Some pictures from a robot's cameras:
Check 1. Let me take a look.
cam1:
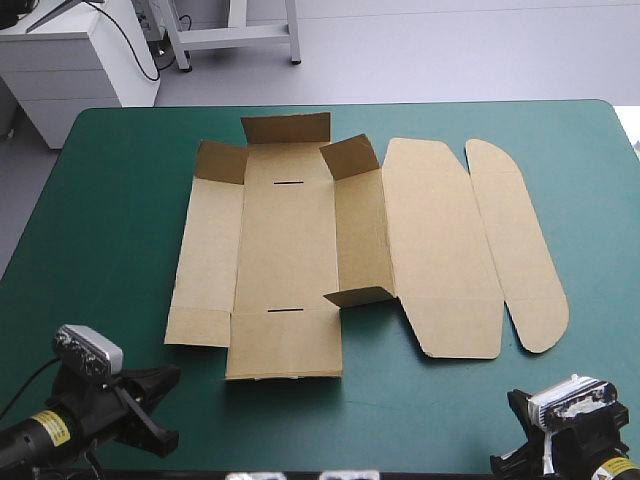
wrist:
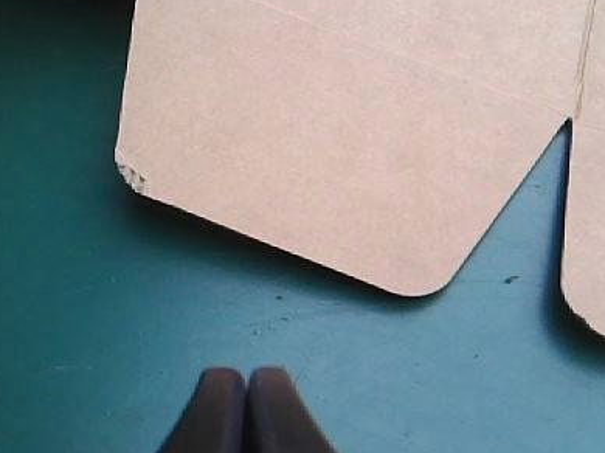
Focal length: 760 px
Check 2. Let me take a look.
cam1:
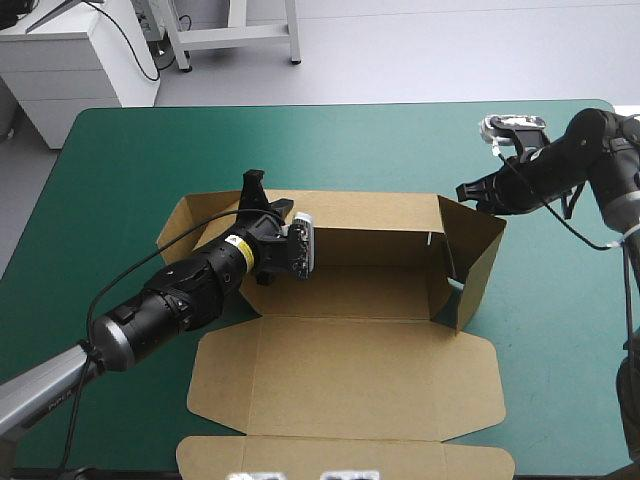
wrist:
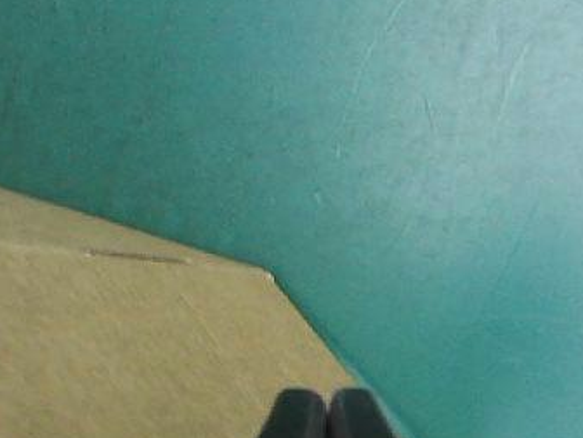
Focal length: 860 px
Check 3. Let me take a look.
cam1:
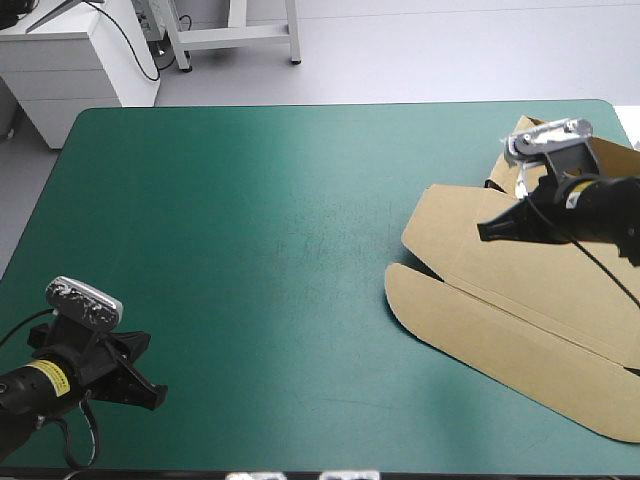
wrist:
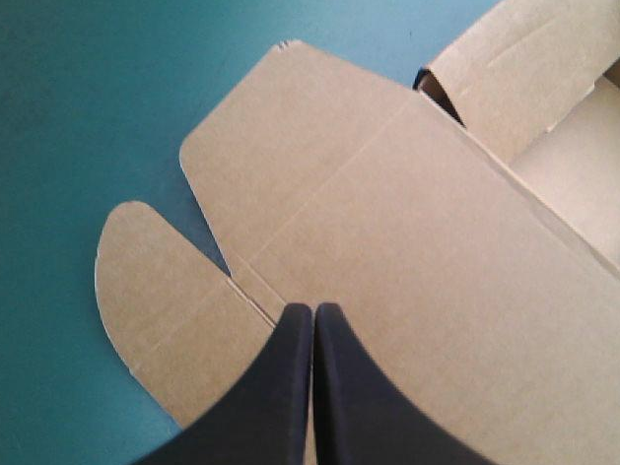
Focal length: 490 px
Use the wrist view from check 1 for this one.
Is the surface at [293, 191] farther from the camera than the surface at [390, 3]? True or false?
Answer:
false
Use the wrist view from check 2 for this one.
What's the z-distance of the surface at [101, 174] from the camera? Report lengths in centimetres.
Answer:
31.2
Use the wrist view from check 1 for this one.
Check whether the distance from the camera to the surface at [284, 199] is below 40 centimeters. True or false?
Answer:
true
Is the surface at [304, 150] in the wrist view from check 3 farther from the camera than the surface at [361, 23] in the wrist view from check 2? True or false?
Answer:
true
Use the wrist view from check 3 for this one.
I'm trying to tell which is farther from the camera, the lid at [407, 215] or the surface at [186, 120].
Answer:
surface at [186, 120]
